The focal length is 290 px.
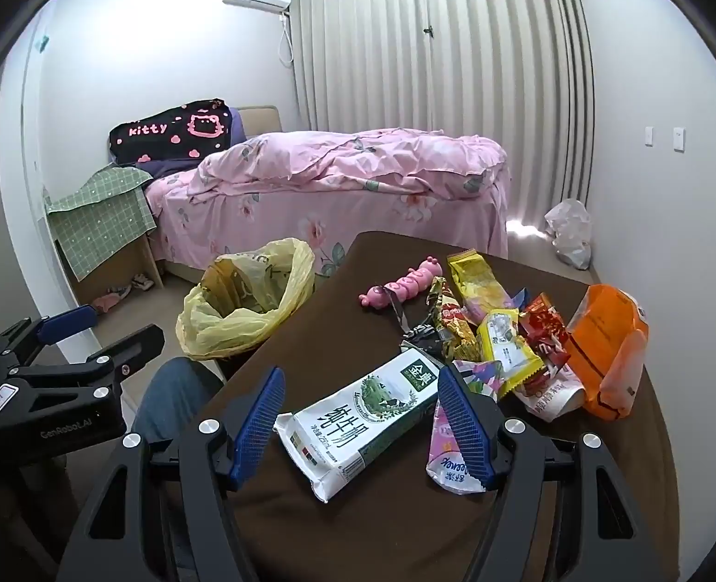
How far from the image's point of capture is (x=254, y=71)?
196.6 centimetres

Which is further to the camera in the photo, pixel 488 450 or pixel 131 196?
pixel 131 196

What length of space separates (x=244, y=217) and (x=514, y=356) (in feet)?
3.17

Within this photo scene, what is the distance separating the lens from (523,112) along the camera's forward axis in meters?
1.62

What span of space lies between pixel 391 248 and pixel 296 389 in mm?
342

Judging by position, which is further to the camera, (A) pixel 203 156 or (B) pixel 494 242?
(A) pixel 203 156

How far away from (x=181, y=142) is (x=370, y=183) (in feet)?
5.66

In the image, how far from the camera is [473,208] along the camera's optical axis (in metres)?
0.58

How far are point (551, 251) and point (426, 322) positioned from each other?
6.231 feet

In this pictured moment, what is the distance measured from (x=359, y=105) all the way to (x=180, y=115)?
61.45 inches

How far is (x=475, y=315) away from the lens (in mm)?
332

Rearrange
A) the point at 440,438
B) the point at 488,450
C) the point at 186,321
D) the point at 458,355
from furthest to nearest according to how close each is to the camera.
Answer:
the point at 186,321 > the point at 458,355 > the point at 440,438 > the point at 488,450

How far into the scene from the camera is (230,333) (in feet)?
1.12

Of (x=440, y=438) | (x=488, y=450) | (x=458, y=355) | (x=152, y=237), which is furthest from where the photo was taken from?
(x=152, y=237)

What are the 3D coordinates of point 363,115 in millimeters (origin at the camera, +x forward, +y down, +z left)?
(2286, -1617, -46)

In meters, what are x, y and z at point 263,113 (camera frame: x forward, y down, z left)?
(2.165, -1.645, 0.876)

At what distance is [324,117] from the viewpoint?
2.45 metres

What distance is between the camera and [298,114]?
2585mm

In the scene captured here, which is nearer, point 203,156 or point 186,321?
point 186,321

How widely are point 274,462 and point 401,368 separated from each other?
0.455 feet

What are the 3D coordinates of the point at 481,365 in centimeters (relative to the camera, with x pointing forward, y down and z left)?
(23.4, 6.7, -11.1)

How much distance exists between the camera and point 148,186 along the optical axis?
124.7 centimetres

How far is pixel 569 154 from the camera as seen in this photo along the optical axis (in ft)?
5.10
